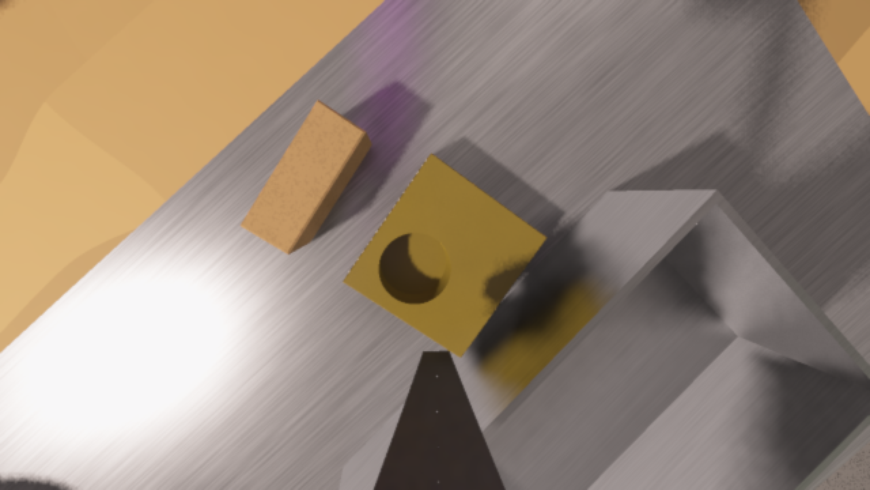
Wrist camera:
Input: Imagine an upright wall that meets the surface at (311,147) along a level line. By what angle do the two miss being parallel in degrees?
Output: 90°
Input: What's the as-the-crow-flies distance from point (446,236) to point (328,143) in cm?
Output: 6cm
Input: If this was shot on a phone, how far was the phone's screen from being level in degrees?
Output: 9°
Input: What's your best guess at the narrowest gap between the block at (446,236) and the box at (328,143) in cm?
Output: 2cm
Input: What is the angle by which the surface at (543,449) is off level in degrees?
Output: 0°
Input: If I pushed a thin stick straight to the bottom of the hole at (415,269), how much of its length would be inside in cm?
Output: 2cm
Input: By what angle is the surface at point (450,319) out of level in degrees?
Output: 0°
